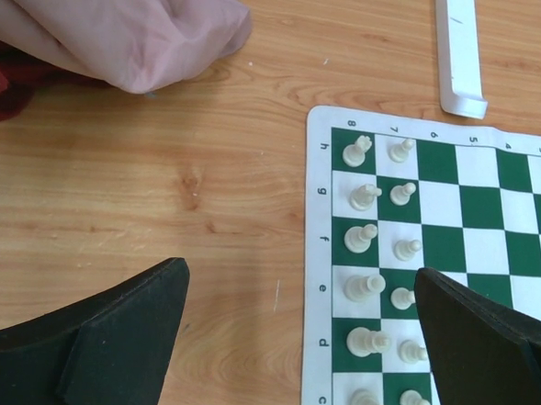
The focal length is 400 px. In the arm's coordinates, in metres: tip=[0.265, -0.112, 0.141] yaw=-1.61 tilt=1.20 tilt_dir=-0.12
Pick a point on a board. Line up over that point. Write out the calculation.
Board: at (525, 213)
Spot straight below the gripper: (259, 309)
Error right in the picture ≈ 0.224 m
Error up in the picture ≈ 0.090 m
Picture right, in the arm's axes = (cos(yaw), sin(yaw)) = (cos(-1.61), sin(-1.61)) = (-0.039, -0.999)
Picture up, in the arm's axes = (-sin(yaw), cos(yaw)) = (0.999, -0.039)
Move = error right × picture right + error up × picture up = 0.224 × (-0.039, -0.999) + 0.090 × (0.999, -0.039) = (0.081, -0.227) m
New position = tip + move = (0.265, -0.112) + (0.081, -0.227) = (0.346, -0.339) m
Length of the move = √(0.081² + (-0.227)²) = 0.241 m
Lined up to begin with (within 0.02 m)? 0.241 ≥ 0.02, so no
